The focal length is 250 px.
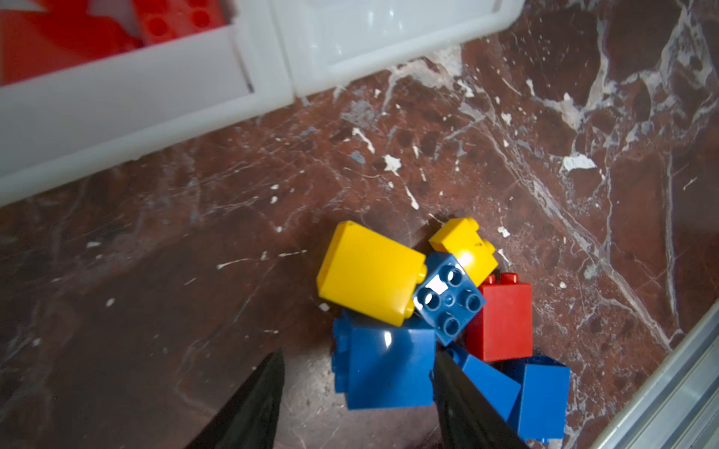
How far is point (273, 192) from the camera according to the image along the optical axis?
0.130 metres

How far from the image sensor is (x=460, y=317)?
0.129 meters

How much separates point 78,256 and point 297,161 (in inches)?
4.15

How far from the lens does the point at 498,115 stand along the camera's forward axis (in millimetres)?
159

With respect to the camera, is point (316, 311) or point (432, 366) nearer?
point (432, 366)

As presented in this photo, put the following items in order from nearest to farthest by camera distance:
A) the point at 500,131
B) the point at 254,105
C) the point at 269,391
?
the point at 269,391, the point at 254,105, the point at 500,131

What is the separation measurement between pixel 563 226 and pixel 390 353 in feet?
0.475

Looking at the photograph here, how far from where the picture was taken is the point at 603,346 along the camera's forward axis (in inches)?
6.76

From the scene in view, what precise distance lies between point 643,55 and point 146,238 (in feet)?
1.117

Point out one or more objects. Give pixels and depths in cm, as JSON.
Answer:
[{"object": "small yellow brick", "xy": [464, 245], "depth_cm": 13.5}, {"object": "big yellow brick", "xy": [369, 276], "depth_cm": 10.8}, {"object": "studs-up dark blue brick", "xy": [446, 298], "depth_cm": 12.8}, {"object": "large blue brick", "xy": [385, 364], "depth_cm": 10.8}, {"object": "red brick", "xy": [502, 322], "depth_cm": 13.9}]

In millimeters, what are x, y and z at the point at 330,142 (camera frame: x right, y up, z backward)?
(-15, 41, -137)

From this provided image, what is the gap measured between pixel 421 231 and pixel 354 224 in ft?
0.184

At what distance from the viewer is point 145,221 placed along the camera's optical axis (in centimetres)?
11.8

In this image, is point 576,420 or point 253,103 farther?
point 576,420

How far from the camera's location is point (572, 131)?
17.1 cm

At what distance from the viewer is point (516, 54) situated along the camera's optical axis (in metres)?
0.163

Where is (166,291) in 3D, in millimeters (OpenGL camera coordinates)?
(-91, -30, -120)

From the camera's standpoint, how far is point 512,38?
16.3 centimetres
